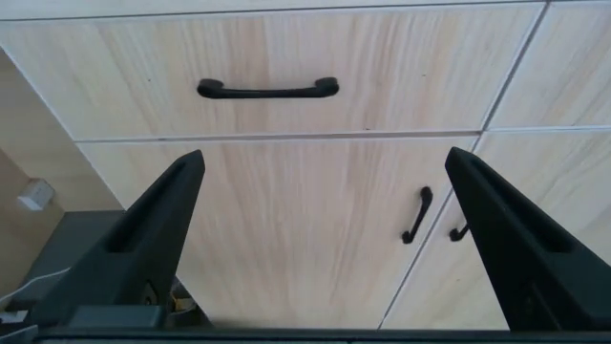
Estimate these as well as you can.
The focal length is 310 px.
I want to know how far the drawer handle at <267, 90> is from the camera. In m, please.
approx. 0.289 m
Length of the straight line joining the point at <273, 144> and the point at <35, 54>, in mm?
approx. 230 mm
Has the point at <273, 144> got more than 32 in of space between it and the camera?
no
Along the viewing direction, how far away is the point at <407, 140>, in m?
approx. 0.366 m
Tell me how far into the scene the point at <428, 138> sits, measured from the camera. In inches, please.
approx. 14.3 in
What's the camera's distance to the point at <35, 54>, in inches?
approx. 10.5 in
